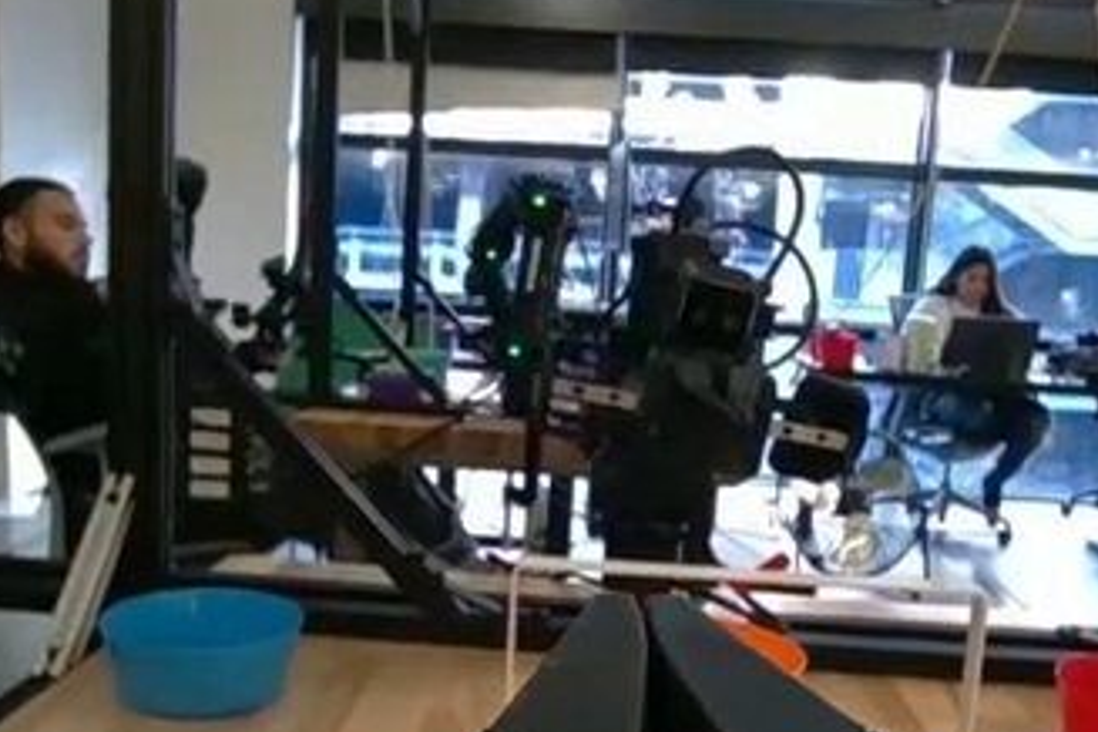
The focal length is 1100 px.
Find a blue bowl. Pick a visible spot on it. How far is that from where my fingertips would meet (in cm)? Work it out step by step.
Where the fingertips would meet: at (667, 656), depth ≈ 10.9 cm
Blue bowl: at (176, 676), depth ≈ 61.4 cm
Forward = object depth - fingertip depth = 61.4 - 10.9 = 50.5 cm
Right of the fingertips ≈ -22.7 cm
Down from the fingertips ≈ 9.8 cm
Distance = √(forward² + right² + down²) = √(50.5² + (-22.7)² + 9.8²) = 56.2 cm
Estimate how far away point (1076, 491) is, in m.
4.81
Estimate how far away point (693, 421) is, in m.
0.59
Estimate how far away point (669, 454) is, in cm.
60.1
